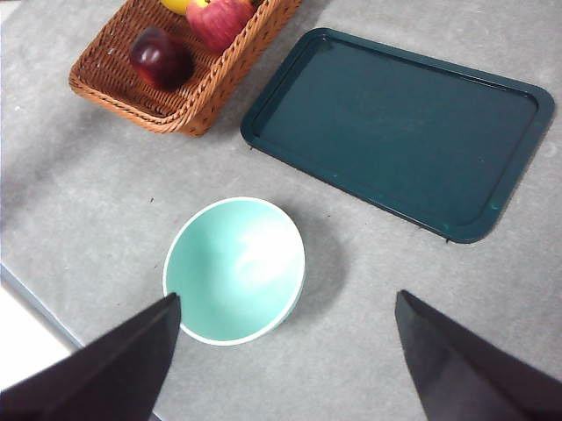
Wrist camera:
**Which side should the gripper move toward to decrease its distance from the dark green tray located at column 430, row 139?**
Right

**is the robot's hand on the left or right of the bowl located at column 234, row 263 in this shot?**
Right

